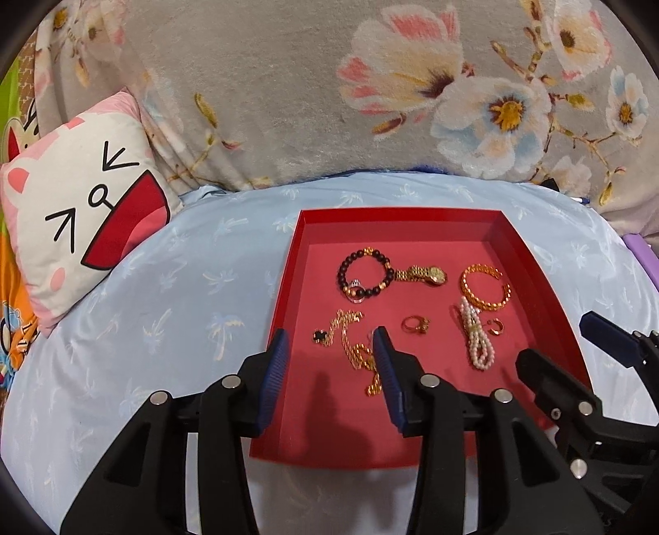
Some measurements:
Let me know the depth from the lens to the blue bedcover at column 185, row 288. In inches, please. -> 10.7 in.
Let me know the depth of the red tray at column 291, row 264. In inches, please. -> 8.8 in.
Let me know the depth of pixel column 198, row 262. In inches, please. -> 11.8 in.
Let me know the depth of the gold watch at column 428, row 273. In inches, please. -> 9.5 in.
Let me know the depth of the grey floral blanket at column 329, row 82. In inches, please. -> 11.3 in.
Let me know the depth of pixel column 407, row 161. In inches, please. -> 15.1 in.
